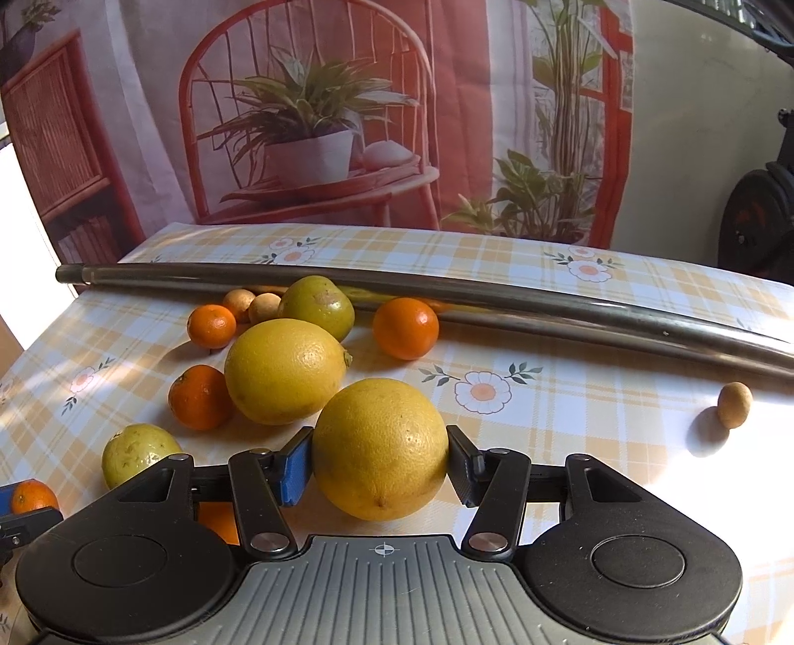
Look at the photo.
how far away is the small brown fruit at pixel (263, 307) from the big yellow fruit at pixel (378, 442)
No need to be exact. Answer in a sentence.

From the big yellow fruit at pixel (378, 442) to the small brown fruit at pixel (263, 307) it is 17 cm.

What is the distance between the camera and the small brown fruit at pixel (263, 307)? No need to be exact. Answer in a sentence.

The small brown fruit at pixel (263, 307) is at a depth of 25 cm.

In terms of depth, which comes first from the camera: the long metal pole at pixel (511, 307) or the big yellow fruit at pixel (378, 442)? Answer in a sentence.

In the depth comparison of the long metal pole at pixel (511, 307) and the big yellow fruit at pixel (378, 442), the closer one is the big yellow fruit.

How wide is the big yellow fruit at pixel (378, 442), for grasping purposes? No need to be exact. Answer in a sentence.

For the big yellow fruit at pixel (378, 442), the width is 4 cm.

